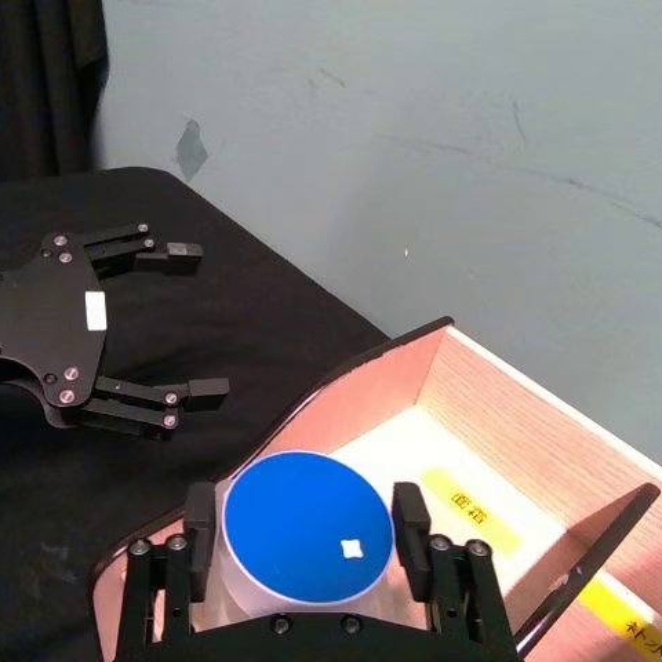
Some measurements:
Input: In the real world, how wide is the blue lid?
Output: roughly 0.044 m
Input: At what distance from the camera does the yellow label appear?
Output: roughly 0.248 m
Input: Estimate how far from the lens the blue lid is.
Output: roughly 0.144 m
